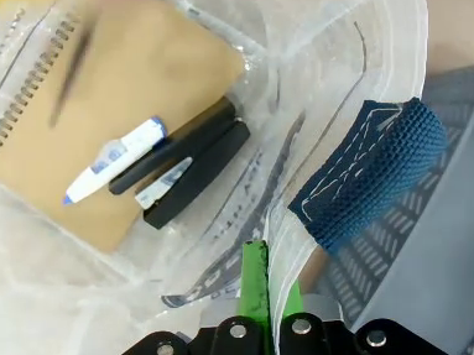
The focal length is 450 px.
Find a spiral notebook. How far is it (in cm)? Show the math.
Position in the image: (154, 63)
Edges: (37, 208), (177, 10)
Size in pixels = sqrt((177 - 37)^2 + (208 - 10)^2) = 242 px
Actual size ≈ 14.2 cm
Distance = focal length * actual size / size in pixels = 450 * 14.2 / 242 = 26.4 cm
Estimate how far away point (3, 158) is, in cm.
25.3
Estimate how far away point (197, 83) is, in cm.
24.5
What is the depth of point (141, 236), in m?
0.262
